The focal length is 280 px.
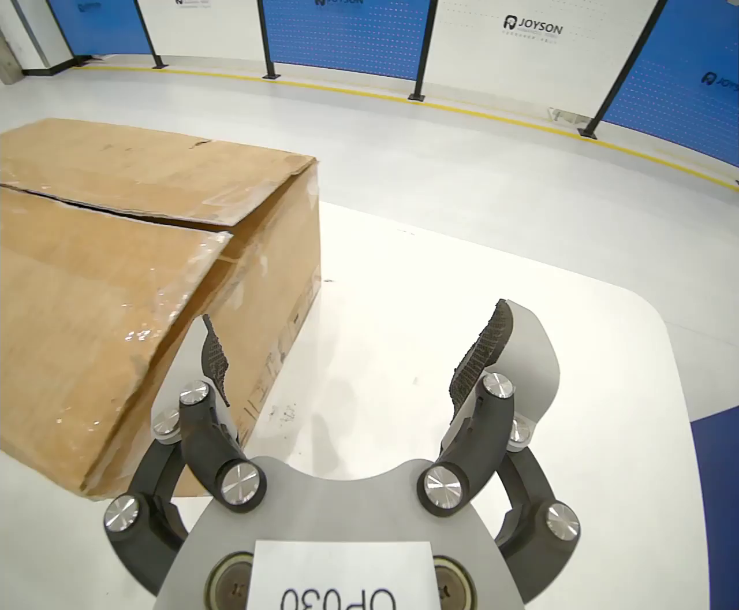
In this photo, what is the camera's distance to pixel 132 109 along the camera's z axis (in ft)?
6.547

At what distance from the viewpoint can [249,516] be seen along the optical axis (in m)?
0.053

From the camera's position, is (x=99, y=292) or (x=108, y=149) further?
(x=108, y=149)

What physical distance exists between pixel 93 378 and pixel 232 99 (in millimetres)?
2718

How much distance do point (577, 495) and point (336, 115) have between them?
8.021 feet

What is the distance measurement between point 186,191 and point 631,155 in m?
3.437

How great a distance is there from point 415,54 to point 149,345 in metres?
2.881

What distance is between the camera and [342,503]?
0.055 meters

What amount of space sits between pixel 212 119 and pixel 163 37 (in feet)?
5.292

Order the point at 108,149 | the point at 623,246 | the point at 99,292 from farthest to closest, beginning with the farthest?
1. the point at 623,246
2. the point at 108,149
3. the point at 99,292

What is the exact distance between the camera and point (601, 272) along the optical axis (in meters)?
1.292

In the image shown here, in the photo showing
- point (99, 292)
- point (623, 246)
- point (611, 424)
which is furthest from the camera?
point (623, 246)

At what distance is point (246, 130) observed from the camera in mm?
1869

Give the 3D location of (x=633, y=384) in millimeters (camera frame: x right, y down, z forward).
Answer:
(335, 109, 290)

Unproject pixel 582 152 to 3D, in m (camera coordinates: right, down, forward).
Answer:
(1.913, -1.156, 2.077)

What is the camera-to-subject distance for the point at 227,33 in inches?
92.71

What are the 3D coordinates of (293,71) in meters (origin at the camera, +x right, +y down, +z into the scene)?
(-0.544, -2.070, 2.486)

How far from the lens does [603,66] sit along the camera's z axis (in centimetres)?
179.6

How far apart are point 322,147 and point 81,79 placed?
268.6 cm

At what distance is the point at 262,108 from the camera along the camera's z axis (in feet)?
6.822

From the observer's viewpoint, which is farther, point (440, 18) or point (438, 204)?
point (440, 18)

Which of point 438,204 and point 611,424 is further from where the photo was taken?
point 438,204

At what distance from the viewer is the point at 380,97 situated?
2.344m
